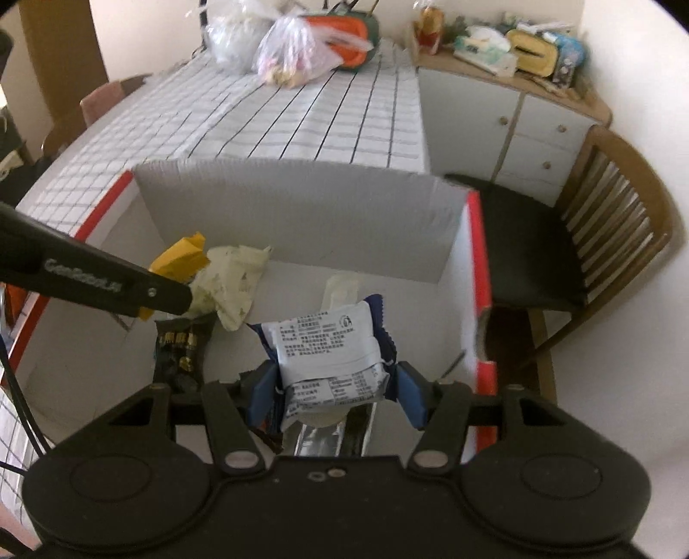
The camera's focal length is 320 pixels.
Along the camera's viewing axis, the surface at (184,106) is 53 cm out.
In this photo, of the surface at (342,245) and the surface at (495,511), the one closer to the camera is the surface at (495,511).
When the surface at (612,315) and the surface at (143,258) are compared by distance to the camera, the closer is the surface at (143,258).
The camera's distance to the surface at (355,426) comes out to 19 cm.
The surface at (600,347) lies at roughly 66 cm from the camera.
